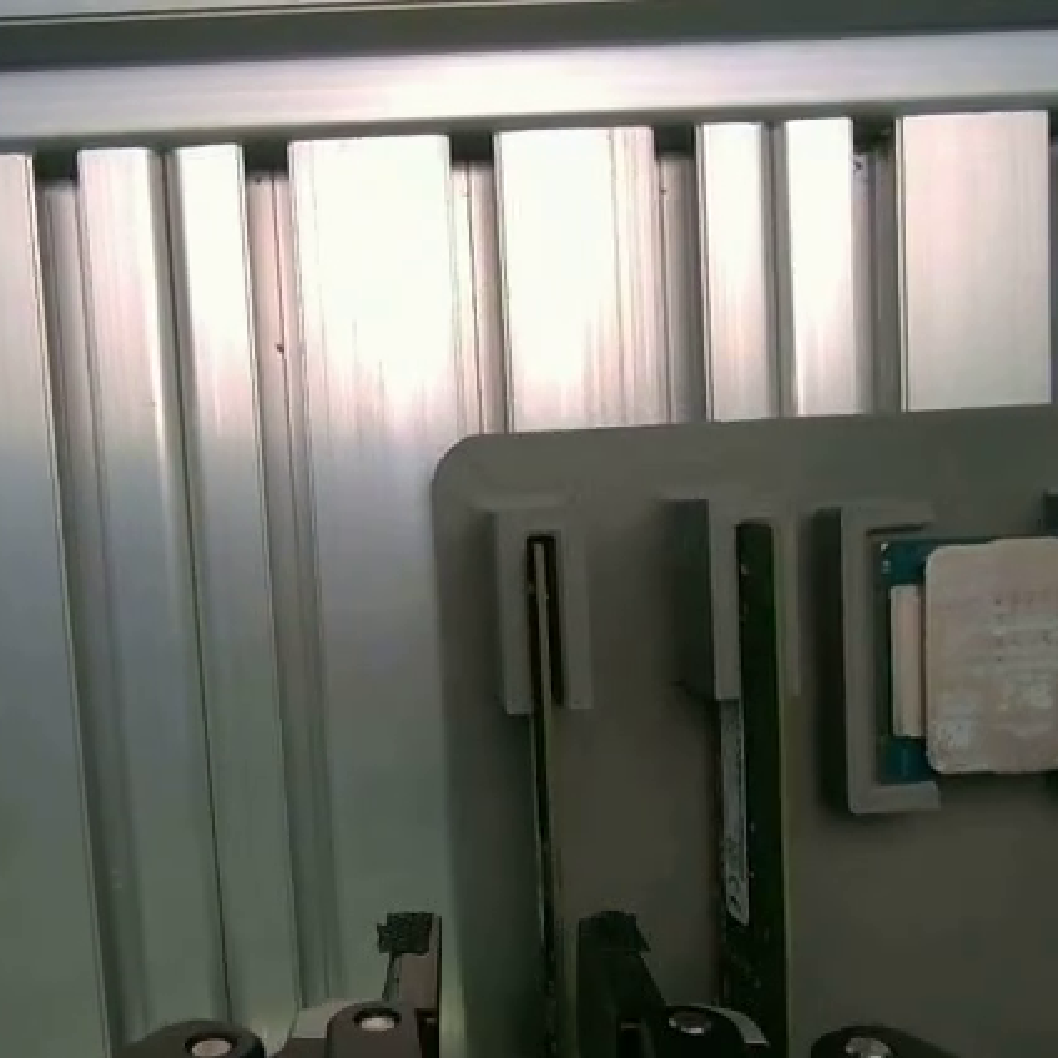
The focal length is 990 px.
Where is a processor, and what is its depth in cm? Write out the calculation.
Position in the image: (1016, 655)
Edges: (1011, 537), (1024, 771)
Span in the image = sqrt((1024 - 1011)**2 + (771 - 537)**2) = 234 px
Actual span ~ 4.4 cm
Depth = focal length * actual span / span in the image = 990 * 4.4 / 234 = 18.6 cm
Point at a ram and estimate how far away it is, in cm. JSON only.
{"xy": [542, 752], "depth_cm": 17.9}
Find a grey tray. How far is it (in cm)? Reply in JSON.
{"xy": [1039, 964], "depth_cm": 19.9}
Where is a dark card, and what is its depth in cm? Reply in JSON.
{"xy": [754, 752], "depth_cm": 17.2}
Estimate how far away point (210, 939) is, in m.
0.198
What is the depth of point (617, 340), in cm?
19.3
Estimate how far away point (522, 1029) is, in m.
0.196
